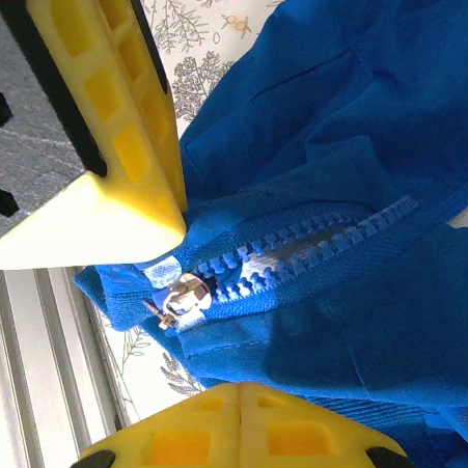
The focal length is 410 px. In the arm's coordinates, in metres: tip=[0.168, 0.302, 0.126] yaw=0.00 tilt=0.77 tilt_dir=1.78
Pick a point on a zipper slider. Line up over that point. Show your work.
Zipper slider: pixel (188, 295)
Spot straight below the gripper: (285, 390)
Error right in the picture ~ -0.012 m
Error up in the picture ~ 0.026 m
Picture right, in the arm's axes = (cos(yaw), sin(yaw)) = (cos(0.00), sin(0.00)) = (1.000, 0.000)
Picture up, in the arm's axes = (-sin(yaw), cos(yaw)) = (0.000, 1.000)
Move = error right * picture right + error up * picture up = -0.012 * (1.000, 0.000) + 0.026 * (0.000, 1.000) = (-0.012, 0.026) m
New position = tip + move = (0.168, 0.302) + (-0.012, 0.026) = (0.156, 0.328) m
Length of the move = sqrt((-0.012)**2 + 0.026**2) = 0.029 m
Lined up before the move (within 0.02 m)? 0.029 >= 0.02, so no
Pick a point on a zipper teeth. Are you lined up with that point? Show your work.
Zipper teeth: pixel (244, 290)
Spot straight below the gripper: (285, 390)
Error right in the picture ~ 0.002 m
Error up in the picture ~ 0.026 m
Picture right, in the arm's axes = (cos(yaw), sin(yaw)) = (cos(0.00), sin(0.00)) = (1.000, 0.000)
Picture up, in the arm's axes = (-sin(yaw), cos(yaw)) = (0.000, 1.000)
Move = error right * picture right + error up * picture up = 0.002 * (1.000, 0.000) + 0.026 * (0.000, 1.000) = (0.002, 0.026) m
New position = tip + move = (0.168, 0.302) + (0.002, 0.026) = (0.170, 0.328) m
Length of the move = sqrt(0.002**2 + 0.026**2) = 0.026 m
Lined up (within 0.02 m)? 0.026 >= 0.02, so no
